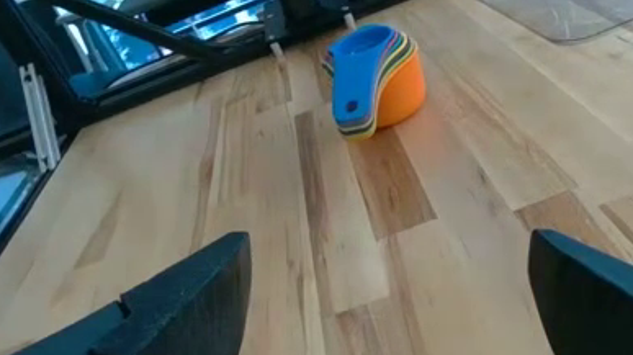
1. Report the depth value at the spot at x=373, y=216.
38 centimeters
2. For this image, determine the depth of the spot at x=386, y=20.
68 centimeters
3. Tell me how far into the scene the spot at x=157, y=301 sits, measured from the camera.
7 centimeters
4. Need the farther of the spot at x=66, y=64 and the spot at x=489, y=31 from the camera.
the spot at x=66, y=64
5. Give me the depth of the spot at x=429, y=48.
57 centimeters
